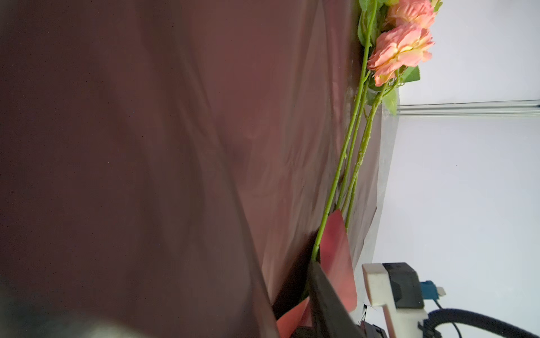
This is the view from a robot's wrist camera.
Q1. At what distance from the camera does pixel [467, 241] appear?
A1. 58.8 cm.

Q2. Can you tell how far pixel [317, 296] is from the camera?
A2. 7.4 cm.

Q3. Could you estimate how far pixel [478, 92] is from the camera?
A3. 58.5 cm.

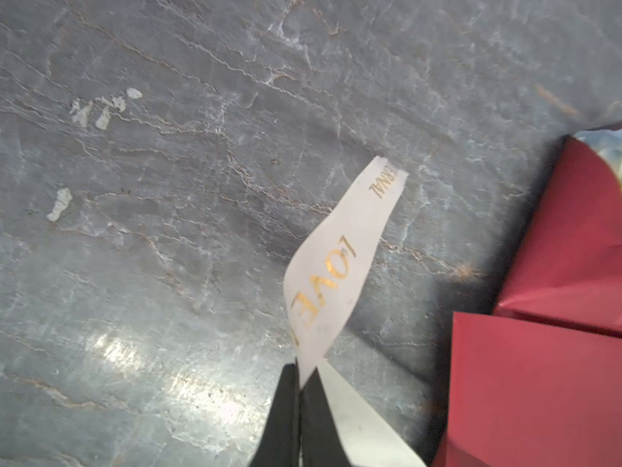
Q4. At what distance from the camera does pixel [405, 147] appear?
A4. 19.9 cm.

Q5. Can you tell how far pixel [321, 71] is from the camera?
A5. 17.6 cm.

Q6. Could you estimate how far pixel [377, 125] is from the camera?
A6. 19.1 cm.

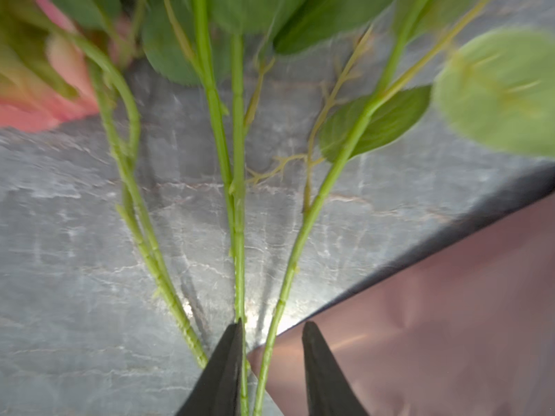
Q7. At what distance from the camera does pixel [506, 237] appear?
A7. 16.0 cm.

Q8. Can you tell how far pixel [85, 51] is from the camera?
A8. 7.9 cm.

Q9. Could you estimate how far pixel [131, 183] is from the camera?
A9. 10.8 cm.

